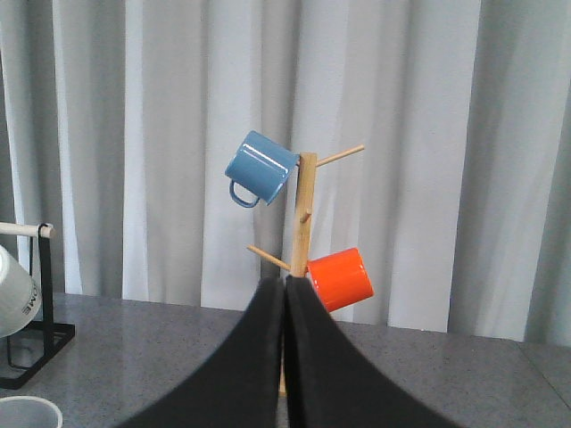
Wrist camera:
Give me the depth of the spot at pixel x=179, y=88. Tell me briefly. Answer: Close to 69.4 cm.
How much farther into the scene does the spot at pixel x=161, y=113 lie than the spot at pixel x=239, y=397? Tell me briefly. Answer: Close to 63.0 cm.
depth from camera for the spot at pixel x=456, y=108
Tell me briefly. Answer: Its depth is about 63.2 cm.
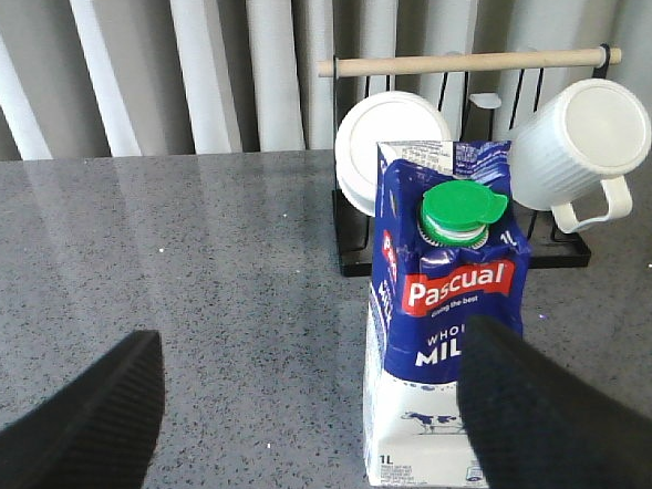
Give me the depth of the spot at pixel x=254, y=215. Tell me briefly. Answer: Close to 56.5 cm.
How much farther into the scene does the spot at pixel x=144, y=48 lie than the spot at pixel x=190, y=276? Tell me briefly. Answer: Close to 11.9 cm.
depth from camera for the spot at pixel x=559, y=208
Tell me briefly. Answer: Its depth is about 45.6 cm.
